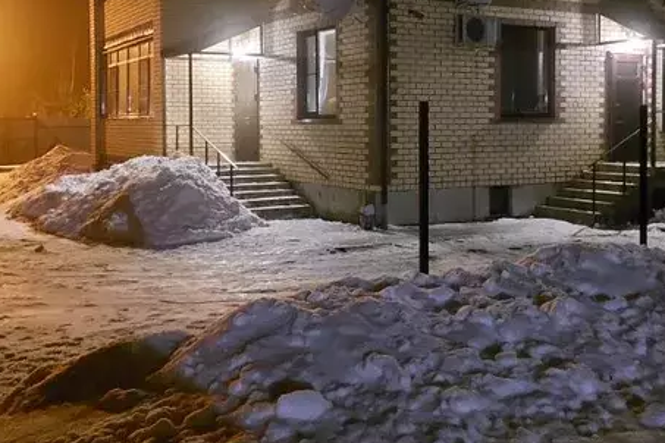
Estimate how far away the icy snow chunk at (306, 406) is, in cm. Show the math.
Edges: (274, 406), (331, 406)
Actual size ≈ 28.2 cm
Size in the image = 331 - 274 = 57 px
Focal length ≈ 750 px
Distance from the camera = focal length × actual size / size in the image = 750 × 28.2 / 57 = 371.1 cm
